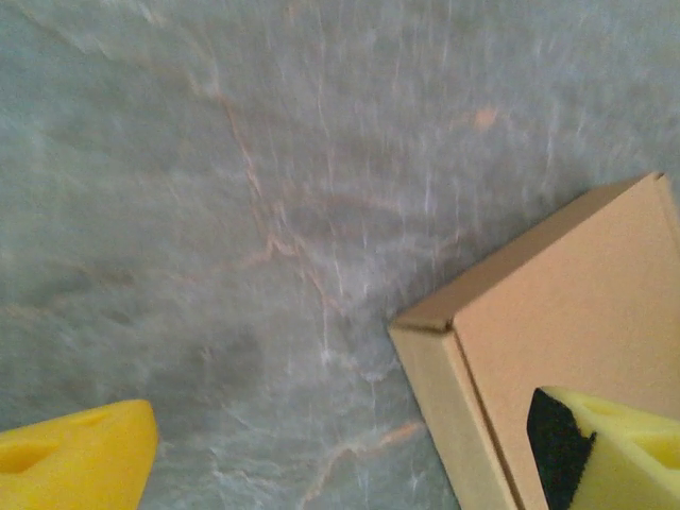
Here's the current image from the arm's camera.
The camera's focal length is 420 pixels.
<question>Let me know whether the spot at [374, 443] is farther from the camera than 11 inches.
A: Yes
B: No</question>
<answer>B</answer>
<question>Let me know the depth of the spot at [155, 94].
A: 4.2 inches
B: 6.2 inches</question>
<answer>B</answer>
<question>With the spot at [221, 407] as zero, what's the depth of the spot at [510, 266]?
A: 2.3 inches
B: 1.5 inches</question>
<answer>B</answer>
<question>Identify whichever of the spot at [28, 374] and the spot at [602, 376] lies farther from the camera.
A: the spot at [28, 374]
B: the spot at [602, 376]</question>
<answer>B</answer>
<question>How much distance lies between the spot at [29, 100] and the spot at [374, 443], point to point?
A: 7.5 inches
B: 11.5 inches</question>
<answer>A</answer>
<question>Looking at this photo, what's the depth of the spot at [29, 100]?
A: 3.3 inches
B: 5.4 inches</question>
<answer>B</answer>
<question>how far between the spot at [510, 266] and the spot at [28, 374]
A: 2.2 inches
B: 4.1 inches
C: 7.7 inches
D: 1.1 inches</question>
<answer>C</answer>
